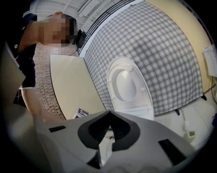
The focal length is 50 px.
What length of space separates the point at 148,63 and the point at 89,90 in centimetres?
116.2

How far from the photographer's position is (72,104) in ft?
2.46

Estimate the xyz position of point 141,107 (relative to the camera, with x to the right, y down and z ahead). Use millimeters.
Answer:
(278, 181, 376)

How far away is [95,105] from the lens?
109.8 centimetres

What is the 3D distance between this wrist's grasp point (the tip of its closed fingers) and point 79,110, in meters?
0.14

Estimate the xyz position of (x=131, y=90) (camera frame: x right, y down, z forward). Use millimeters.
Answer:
(214, 43, 464)

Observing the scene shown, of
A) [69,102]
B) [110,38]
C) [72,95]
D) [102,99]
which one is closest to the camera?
[110,38]

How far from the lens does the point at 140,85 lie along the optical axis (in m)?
0.36

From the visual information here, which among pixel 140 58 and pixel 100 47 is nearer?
pixel 140 58

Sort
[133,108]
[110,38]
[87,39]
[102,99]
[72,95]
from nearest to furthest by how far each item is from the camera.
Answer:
[133,108] → [110,38] → [72,95] → [102,99] → [87,39]

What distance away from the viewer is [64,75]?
0.79 metres

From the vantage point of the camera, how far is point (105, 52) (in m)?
0.75

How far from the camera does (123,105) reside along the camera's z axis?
1.580 ft

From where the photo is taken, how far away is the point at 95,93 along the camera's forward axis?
1205mm

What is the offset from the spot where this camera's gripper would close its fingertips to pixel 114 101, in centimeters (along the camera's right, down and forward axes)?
(6.4, 12.1, 44.3)

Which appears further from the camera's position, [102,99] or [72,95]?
[102,99]

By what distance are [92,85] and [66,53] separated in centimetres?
297.6

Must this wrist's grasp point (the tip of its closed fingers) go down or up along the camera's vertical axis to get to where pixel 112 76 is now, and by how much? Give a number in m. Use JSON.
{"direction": "up", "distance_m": 0.152}

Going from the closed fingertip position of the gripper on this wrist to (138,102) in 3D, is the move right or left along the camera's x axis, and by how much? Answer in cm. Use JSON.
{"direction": "right", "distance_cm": 26.0}

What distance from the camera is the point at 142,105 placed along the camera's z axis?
0.37m

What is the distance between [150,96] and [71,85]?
3.781 ft

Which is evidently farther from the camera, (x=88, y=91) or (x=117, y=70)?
(x=88, y=91)

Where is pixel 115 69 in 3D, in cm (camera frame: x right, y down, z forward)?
(6.7, -16.0, 48.1)

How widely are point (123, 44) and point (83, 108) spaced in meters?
1.24

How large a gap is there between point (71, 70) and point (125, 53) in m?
1.06

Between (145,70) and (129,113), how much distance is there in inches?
19.59

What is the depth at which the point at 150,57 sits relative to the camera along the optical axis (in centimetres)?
44.1
